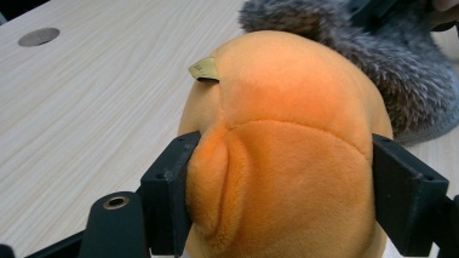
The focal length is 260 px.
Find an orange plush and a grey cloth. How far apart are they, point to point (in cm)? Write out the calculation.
Orange plush: at (291, 113), depth ~ 7.9 cm
Grey cloth: at (396, 55), depth ~ 13.1 cm
Difference across the image ~ 6.8 cm
Depth difference = 13.1 - 7.9 = 5.2 cm
Total distance = sqrt(difference across the image**2 + depth difference**2) = sqrt(6.8**2 + 5.2**2) = 8.6 cm
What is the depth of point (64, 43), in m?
0.338
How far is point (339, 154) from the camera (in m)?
0.078
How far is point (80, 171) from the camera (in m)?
0.207
